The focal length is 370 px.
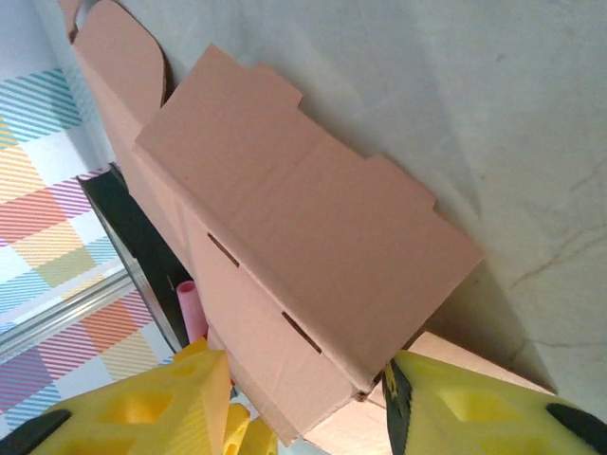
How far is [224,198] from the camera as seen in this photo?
0.339 feet

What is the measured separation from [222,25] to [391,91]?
0.234 feet

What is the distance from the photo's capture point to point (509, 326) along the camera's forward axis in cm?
8.9

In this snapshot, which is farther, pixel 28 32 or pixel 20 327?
pixel 20 327

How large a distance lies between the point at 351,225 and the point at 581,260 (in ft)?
0.157

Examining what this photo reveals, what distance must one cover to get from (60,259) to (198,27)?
0.676 metres

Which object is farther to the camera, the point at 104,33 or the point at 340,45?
the point at 104,33

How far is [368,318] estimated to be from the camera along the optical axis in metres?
0.091

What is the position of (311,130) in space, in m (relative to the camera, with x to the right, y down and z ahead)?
(0.003, -0.027, 0.101)

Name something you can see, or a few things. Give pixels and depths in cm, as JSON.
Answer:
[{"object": "paper box", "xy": [303, 246], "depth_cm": 9.8}]

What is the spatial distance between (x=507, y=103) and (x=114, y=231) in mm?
387

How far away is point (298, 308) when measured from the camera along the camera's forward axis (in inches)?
3.76

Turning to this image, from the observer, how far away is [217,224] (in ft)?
0.338

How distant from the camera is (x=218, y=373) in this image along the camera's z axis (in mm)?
82

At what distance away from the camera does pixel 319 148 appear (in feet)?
0.328

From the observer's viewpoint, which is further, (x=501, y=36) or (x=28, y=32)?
(x=28, y=32)

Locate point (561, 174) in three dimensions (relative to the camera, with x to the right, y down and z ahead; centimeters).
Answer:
(4.6, -0.9, 6.4)

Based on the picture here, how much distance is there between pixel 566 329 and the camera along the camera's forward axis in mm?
78
